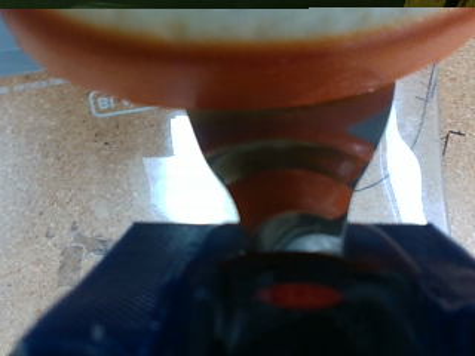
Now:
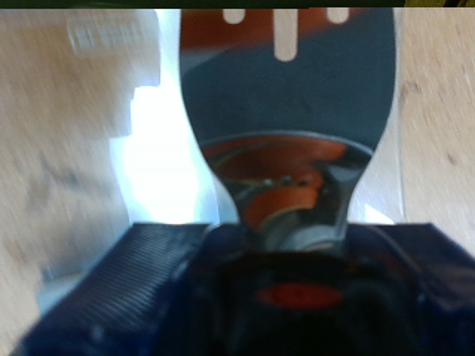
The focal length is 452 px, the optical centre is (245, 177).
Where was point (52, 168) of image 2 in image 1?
[83, 235]
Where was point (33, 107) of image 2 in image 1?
[65, 176]
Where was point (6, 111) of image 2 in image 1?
[39, 181]
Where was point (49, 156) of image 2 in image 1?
[80, 223]
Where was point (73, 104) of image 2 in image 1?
[104, 171]
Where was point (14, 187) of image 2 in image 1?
[45, 256]
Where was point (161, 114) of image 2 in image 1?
[191, 176]
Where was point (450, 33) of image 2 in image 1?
out of view
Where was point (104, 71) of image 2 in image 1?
[134, 137]
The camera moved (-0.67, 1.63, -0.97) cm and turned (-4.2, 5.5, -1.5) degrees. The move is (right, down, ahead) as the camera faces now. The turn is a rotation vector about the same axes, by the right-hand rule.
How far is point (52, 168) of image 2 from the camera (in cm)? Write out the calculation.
In image 1: (83, 235)
Lens distortion: small
With the camera's turn undone = (83, 235) rotated by (4.2, -5.5, 1.5) degrees = (32, 198)
Parallax in y = 198 - 168 = 30 px
Pixels from centre = 198 - 177 = 21 px
Depth = (focal length * move down - pixels from centre * move ahead) / parallax = (452 * 1.63 - 21 * (-0.97)) / 30 = (736.76 - (-20.37)) / 30 = 757.13 / 30 = 25.2 cm
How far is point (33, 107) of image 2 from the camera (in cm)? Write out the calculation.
In image 1: (65, 176)
Lens distortion: small
With the camera's turn undone = (65, 176) rotated by (4.2, -5.5, 1.5) degrees = (12, 136)
Parallax in y = 136 - 107 = 29 px
Pixels from centre = 136 - 177 = -41 px
Depth = (focal length * move down - pixels from centre * move ahead) / parallax = (452 * 1.63 - (-41) * (-0.97)) / 29 = (736.76 - 39.77) / 29 = 696.99 / 29 = 24.0 cm
